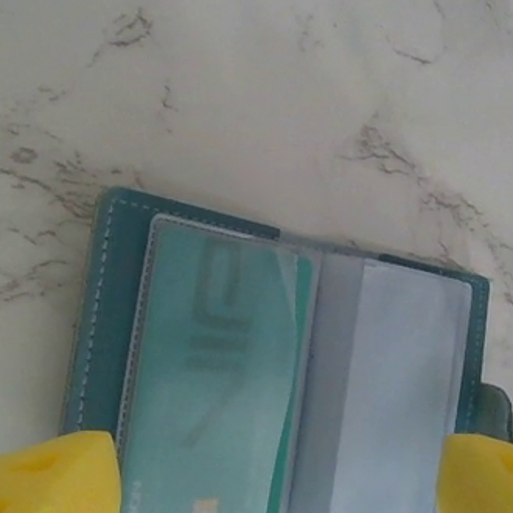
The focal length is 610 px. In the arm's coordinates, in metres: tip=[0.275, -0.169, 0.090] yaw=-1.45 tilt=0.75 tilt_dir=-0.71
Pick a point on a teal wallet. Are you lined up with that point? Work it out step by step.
Teal wallet: at (280, 380)
Spot straight below the gripper: (134, 390)
Error right in the picture ~ 0.045 m
Error up in the picture ~ -0.002 m
Picture right, in the arm's axes = (cos(yaw), sin(yaw)) = (cos(-1.45), sin(-1.45)) = (0.121, -0.993)
Picture up, in the arm's axes = (-sin(yaw), cos(yaw)) = (0.993, 0.121)
Move = error right * picture right + error up * picture up = 0.045 * (0.121, -0.993) + (-0.002) * (0.993, 0.121) = (0.003, -0.045) m
Goal = tip + move = (0.275, -0.169) + (0.003, -0.045) = (0.278, -0.214) m
Distance to move = sqrt(0.003**2 + (-0.045)**2) = 0.045 m
Lined up (within 0.02 m)? 0.045 >= 0.02, so no
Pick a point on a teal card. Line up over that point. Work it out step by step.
Teal card: at (207, 414)
Spot straight below the gripper: (134, 390)
Error right in the picture ~ 0.021 m
Error up in the picture ~ -0.009 m
Picture right, in the arm's axes = (cos(yaw), sin(yaw)) = (cos(-1.45), sin(-1.45)) = (0.121, -0.993)
Picture up, in the arm's axes = (-sin(yaw), cos(yaw)) = (0.993, 0.121)
Move = error right * picture right + error up * picture up = 0.021 * (0.121, -0.993) + (-0.009) * (0.993, 0.121) = (-0.006, -0.022) m
Goal = tip + move = (0.275, -0.169) + (-0.006, -0.022) = (0.269, -0.191) m
Distance to move = sqrt((-0.006)**2 + (-0.022)**2) = 0.023 m
Lined up before the move (within 0.02 m)? 0.023 >= 0.02, so no
